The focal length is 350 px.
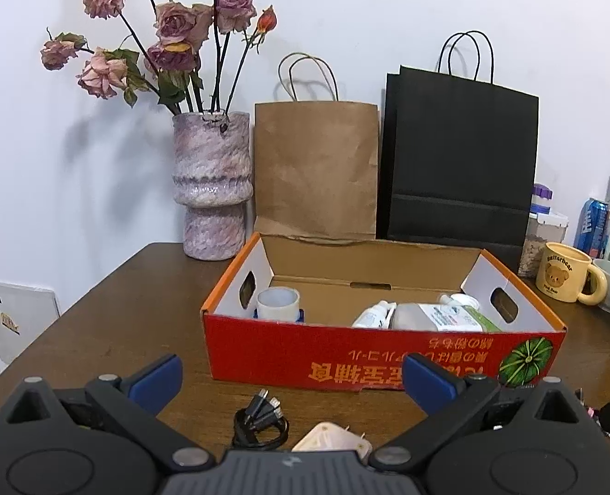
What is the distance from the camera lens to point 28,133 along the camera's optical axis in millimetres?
602

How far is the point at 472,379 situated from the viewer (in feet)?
0.308

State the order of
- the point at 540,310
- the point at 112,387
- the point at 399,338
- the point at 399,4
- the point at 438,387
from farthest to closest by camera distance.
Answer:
1. the point at 399,4
2. the point at 540,310
3. the point at 399,338
4. the point at 438,387
5. the point at 112,387

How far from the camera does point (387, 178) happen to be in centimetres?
53.9

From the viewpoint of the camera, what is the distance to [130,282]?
1.530 feet

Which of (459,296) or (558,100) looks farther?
(558,100)

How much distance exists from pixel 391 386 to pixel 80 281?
2.545 ft

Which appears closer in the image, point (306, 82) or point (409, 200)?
point (409, 200)

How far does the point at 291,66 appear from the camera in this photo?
0.552 meters

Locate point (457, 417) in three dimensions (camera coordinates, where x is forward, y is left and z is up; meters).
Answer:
(0.070, -0.038, -0.041)

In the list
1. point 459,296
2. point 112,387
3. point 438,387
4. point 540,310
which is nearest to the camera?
point 112,387

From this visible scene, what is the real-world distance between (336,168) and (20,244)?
83.6 cm

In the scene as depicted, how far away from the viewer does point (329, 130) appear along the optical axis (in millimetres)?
539

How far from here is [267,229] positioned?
0.592m

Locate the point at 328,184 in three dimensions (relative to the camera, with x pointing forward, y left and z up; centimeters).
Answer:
(55.4, -3.9, 10.3)

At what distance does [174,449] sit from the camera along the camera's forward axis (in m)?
0.057

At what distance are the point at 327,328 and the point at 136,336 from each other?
0.224 m

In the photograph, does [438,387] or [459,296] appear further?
[459,296]

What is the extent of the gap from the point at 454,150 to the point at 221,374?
0.454 meters

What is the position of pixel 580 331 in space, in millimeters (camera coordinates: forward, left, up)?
(371, -403, -113)

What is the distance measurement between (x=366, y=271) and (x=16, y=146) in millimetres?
868

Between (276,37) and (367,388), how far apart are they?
0.580m

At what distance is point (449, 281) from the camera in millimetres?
480
